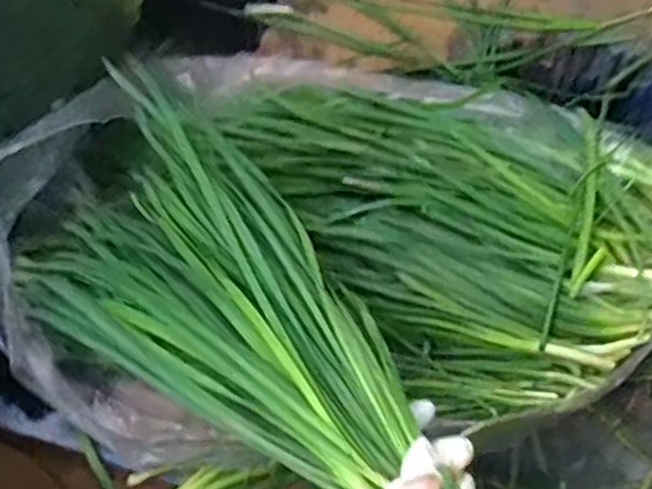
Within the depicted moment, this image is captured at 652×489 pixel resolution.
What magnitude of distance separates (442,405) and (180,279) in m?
0.230

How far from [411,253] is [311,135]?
5.81 inches

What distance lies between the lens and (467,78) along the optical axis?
810mm

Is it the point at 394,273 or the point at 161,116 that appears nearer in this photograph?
the point at 161,116

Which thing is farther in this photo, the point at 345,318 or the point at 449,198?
the point at 449,198

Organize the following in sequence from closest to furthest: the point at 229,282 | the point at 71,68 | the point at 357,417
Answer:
the point at 357,417 < the point at 229,282 < the point at 71,68

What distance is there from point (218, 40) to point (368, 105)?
0.303 meters

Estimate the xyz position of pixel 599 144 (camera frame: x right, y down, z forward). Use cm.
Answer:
(22.0, -7.9, 61.3)

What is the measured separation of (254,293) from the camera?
1.472ft

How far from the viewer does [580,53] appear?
82.3 centimetres

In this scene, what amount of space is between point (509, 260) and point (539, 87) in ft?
0.999

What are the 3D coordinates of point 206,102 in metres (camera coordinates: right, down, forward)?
(-0.116, -0.136, 0.740)

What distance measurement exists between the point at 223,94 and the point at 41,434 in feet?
1.200

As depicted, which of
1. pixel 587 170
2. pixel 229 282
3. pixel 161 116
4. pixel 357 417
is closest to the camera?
pixel 357 417

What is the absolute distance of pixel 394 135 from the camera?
26.16 inches

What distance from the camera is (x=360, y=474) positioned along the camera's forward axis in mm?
394

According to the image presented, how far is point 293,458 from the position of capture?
1.342 ft

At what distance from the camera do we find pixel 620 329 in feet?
1.843

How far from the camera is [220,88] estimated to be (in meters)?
0.750

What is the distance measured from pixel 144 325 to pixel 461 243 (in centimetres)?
27.4

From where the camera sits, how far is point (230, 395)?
16.72 inches

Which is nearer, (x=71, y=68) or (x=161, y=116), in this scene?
(x=161, y=116)

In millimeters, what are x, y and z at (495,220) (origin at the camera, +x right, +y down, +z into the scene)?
(138, -19, 617)
